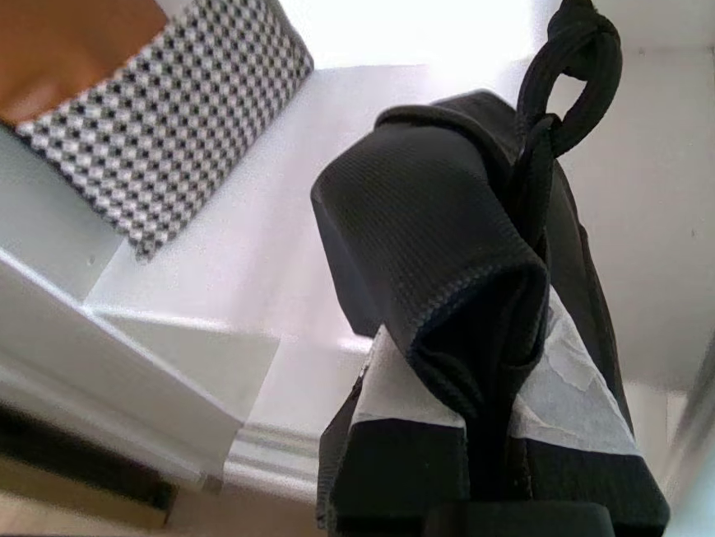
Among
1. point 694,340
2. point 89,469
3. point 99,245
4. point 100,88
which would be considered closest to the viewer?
point 694,340

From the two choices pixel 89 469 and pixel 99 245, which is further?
pixel 89 469

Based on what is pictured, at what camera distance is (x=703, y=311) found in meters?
0.48

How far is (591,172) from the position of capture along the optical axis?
621 millimetres

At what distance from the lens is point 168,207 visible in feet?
2.47

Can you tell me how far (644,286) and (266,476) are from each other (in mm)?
813

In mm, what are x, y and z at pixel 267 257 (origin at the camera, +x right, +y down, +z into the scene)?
(-114, -14, 708)

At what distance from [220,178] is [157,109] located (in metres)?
0.14

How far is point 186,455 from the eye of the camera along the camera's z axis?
99.3cm

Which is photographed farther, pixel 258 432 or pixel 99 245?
pixel 258 432

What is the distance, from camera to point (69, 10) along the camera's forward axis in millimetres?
592

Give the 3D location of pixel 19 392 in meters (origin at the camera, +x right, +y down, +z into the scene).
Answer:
(-0.471, 0.174, 0.795)

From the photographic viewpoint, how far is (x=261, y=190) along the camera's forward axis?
2.586 ft

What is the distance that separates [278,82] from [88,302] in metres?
0.43

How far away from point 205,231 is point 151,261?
8.4cm

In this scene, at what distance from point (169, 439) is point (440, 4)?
32.89 inches

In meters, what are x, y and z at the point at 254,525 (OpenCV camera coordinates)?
(-0.201, 0.510, 1.071)

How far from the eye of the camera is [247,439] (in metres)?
1.11

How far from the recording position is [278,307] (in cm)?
65.6

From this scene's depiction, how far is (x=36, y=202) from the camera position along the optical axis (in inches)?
27.86

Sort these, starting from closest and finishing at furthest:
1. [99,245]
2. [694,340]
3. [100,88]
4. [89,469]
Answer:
[694,340] < [100,88] < [99,245] < [89,469]

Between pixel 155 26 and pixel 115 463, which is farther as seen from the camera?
pixel 115 463

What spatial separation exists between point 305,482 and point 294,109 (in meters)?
0.68
